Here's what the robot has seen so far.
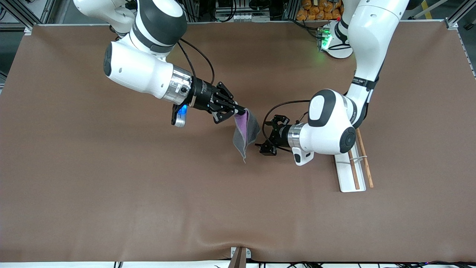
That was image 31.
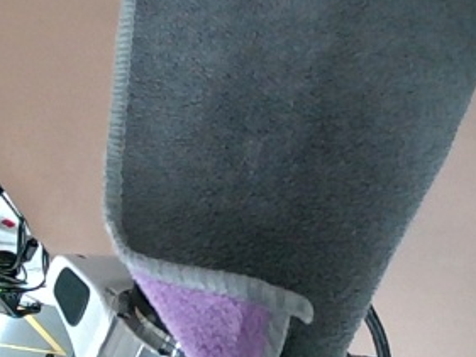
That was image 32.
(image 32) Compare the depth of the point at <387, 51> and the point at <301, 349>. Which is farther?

point at <387, 51>

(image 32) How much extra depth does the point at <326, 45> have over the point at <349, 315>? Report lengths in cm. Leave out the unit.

3.1

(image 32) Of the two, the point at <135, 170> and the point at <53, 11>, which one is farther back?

point at <53, 11>

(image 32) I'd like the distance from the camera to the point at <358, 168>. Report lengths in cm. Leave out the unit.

18.6

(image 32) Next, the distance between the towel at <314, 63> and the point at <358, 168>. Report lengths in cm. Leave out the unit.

3.6

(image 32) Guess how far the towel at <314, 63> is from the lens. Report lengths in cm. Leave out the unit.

19.9

